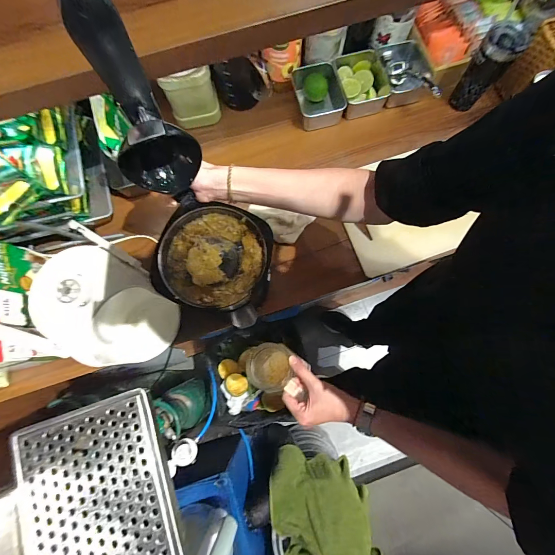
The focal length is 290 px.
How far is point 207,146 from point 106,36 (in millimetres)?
476

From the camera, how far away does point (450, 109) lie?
2.335ft

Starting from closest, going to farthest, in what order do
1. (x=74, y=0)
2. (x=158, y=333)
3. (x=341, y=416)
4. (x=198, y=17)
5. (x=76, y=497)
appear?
(x=74, y=0) < (x=76, y=497) < (x=198, y=17) < (x=341, y=416) < (x=158, y=333)

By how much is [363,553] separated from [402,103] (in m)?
1.087

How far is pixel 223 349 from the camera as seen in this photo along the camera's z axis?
1.040 m

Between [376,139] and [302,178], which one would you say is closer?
[302,178]

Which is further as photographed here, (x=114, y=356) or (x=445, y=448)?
(x=114, y=356)

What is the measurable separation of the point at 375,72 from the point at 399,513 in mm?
1430

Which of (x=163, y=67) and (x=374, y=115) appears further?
(x=374, y=115)

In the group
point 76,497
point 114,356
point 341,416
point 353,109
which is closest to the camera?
point 76,497

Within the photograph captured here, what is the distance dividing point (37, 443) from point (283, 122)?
759 millimetres

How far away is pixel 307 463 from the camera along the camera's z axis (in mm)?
853

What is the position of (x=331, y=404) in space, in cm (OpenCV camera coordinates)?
(8.4, 20.0, 45.4)

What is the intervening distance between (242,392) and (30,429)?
2.370 ft

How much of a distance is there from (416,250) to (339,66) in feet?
1.605

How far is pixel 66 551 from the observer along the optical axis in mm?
321

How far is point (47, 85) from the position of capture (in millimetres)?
351

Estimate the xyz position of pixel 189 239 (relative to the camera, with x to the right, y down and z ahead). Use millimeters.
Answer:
(-136, -59, 450)

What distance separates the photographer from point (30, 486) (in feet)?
1.095

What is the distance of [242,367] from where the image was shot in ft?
3.402

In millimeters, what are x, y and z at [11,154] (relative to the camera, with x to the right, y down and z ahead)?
(-434, -201, 472)

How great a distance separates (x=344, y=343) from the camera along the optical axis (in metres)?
1.391

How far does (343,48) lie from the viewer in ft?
2.181
